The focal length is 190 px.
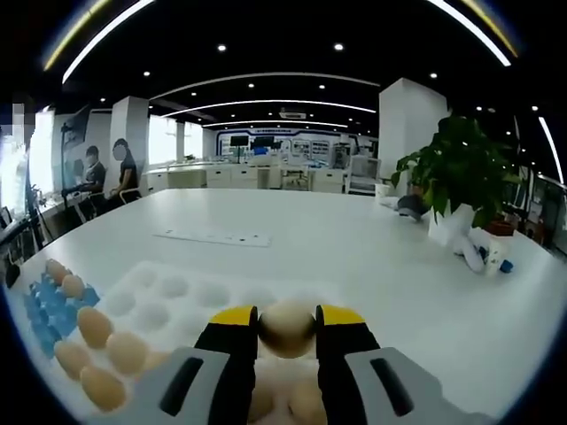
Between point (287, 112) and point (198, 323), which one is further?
point (287, 112)

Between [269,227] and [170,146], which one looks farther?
[170,146]

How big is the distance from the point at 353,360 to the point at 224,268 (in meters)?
0.275

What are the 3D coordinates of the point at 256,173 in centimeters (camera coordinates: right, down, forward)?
(-42.5, -64.4, 256.3)

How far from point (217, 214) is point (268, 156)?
8.418 ft

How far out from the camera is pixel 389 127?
2.884 meters

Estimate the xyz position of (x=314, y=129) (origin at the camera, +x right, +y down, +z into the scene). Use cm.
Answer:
(86.6, -284.6, 539.4)

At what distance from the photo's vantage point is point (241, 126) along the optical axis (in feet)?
18.123

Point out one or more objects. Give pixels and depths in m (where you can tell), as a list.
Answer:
- egg [286,328]: 0.092 m
- potted plant [460,182]

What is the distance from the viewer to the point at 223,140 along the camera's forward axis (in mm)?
5770

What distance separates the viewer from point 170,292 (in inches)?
7.04

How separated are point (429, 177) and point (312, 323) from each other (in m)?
0.429

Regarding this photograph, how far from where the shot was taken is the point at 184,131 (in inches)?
202.49

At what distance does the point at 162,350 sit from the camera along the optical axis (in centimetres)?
10.5

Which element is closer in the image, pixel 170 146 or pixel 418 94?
pixel 418 94

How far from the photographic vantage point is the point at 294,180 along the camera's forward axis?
19.942 ft

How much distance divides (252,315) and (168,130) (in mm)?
7081

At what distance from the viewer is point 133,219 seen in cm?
48.3
